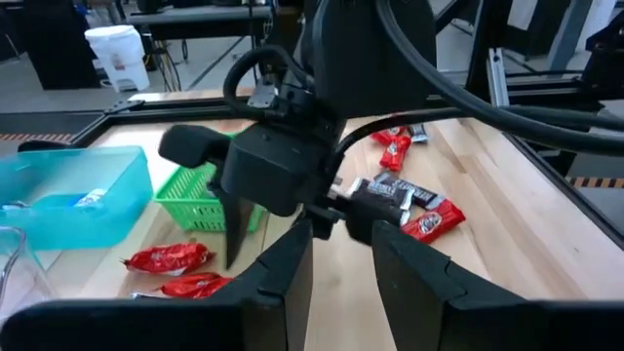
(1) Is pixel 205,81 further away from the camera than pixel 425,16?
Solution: yep
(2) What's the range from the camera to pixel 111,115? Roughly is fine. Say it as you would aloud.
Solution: six hundred twenty-seven millimetres
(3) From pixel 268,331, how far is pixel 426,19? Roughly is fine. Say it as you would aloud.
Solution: one hundred fifty-six millimetres
